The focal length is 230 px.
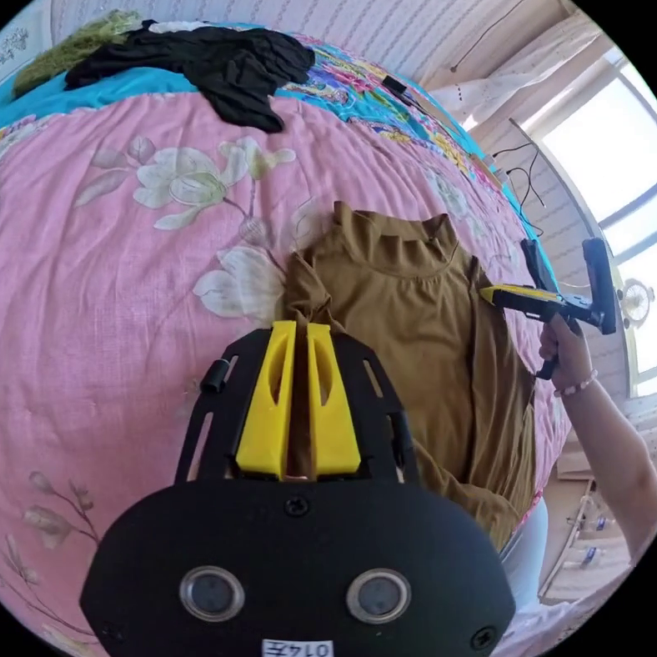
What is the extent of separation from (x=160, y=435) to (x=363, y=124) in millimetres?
538

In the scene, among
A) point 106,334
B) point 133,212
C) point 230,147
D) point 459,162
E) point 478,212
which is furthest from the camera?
point 459,162

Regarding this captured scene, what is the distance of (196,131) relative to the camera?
0.558ft

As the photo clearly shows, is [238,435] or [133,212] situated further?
[133,212]

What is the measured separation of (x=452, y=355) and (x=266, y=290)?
0.701 feet

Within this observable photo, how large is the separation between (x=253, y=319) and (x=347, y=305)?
7.8 cm

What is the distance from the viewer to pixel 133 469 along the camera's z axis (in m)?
0.092

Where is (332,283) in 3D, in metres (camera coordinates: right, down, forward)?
(0.003, -0.036, 0.190)

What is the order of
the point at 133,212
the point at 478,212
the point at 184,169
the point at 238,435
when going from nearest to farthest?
the point at 238,435
the point at 133,212
the point at 184,169
the point at 478,212

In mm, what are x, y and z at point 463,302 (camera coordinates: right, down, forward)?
(178, -33, 281)

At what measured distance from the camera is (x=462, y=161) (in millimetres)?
575

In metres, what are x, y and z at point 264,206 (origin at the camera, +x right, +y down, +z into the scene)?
(-0.054, -0.106, 0.182)

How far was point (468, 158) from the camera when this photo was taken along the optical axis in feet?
2.137

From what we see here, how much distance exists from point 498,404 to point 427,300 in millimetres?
177

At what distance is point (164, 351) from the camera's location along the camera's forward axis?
0.121m

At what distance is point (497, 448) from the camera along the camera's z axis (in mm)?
231

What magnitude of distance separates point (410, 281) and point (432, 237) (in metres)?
0.084

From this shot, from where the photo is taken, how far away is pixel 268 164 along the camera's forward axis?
0.195 m

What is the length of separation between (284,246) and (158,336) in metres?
0.117

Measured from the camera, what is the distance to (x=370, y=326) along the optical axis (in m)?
0.204

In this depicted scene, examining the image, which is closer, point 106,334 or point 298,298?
point 106,334

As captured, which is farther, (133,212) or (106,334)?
(133,212)

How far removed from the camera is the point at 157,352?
0.118 metres
